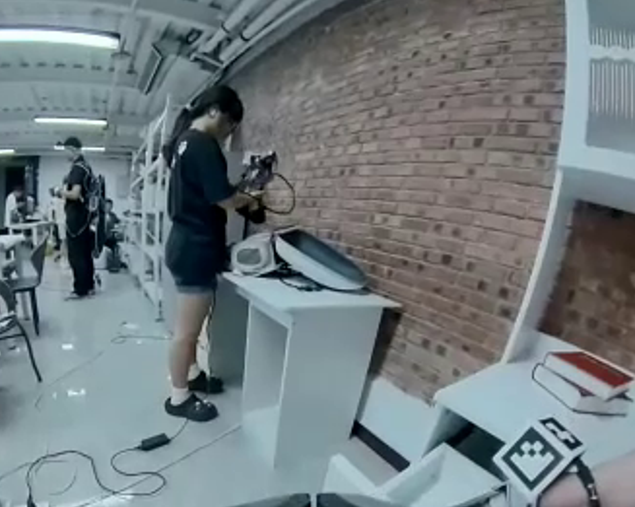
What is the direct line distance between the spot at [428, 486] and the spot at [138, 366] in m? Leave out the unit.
1.77
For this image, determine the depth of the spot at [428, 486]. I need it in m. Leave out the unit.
0.42
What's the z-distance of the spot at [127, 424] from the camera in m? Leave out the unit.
1.04
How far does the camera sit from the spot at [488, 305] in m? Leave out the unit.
0.98
